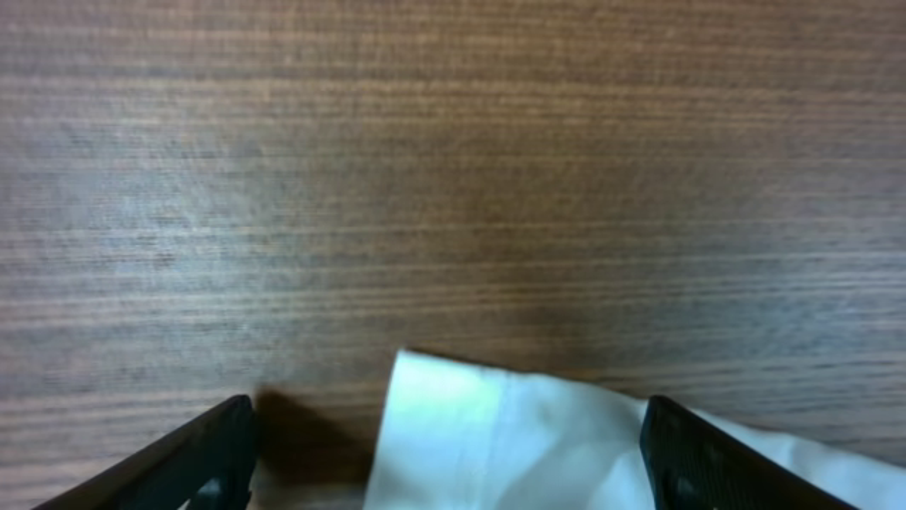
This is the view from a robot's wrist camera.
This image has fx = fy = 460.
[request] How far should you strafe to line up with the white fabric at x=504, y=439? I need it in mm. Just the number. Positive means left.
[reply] -13
